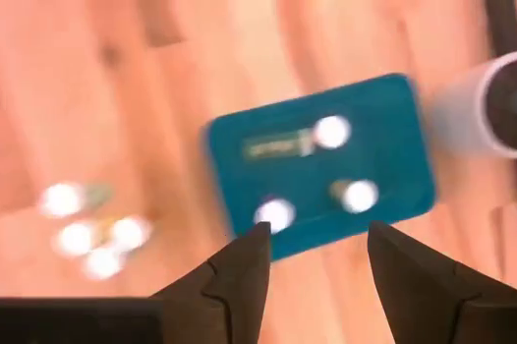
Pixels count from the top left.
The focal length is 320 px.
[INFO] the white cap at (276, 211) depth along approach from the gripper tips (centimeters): 14
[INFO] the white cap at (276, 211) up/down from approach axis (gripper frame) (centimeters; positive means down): 6
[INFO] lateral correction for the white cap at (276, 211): left
